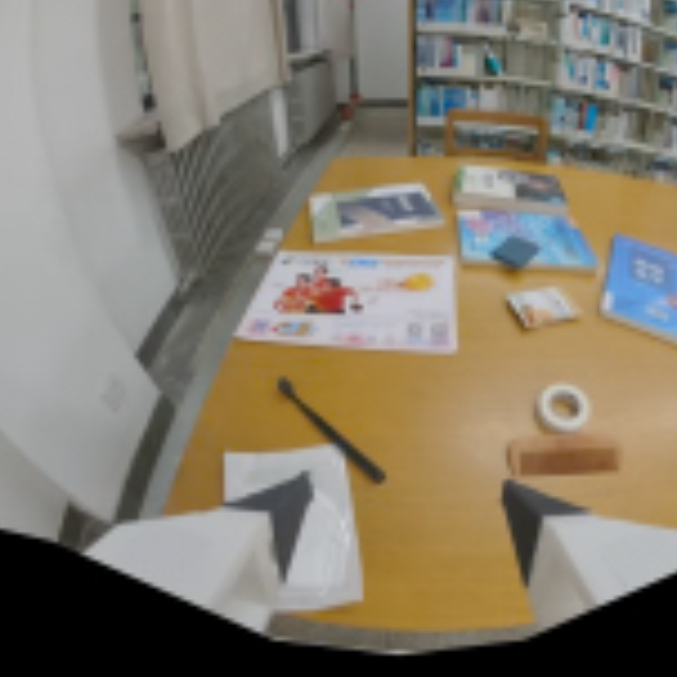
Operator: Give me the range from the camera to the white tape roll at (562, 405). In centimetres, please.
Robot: Roughly 41.8 cm
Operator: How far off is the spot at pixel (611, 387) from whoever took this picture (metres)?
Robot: Roughly 0.420 m
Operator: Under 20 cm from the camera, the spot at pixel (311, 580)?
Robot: No
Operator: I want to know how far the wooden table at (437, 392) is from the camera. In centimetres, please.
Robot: Roughly 46.5 cm
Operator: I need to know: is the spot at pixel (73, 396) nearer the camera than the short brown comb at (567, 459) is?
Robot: No
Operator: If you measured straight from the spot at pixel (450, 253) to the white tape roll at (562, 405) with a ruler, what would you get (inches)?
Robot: Roughly 13.8 in
